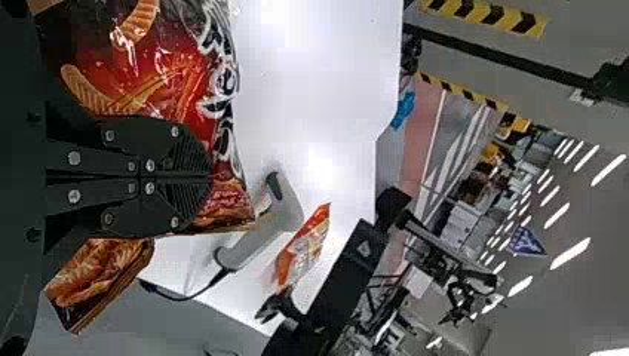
How far is the snack bag at (160,82) to the white handheld scanner at (255,238)? 30.6 centimetres
What's the distance to the white handheld scanner at (255,238) from the camera position? 48.1 centimetres
what is distance of the snack bag at (160,82) to the camera 21.8 centimetres
Which of the surface at (17,214) and the surface at (333,221) is at the greater distance from the camera? the surface at (333,221)
Quick one: depth of the surface at (144,100)? 21.3 centimetres
What's the front-to-back distance from the surface at (134,150) to the surface at (508,163), relative to the camera? 946.9 centimetres
From the camera's point of view, is the surface at (3,141) or the surface at (252,312) farther away? the surface at (252,312)
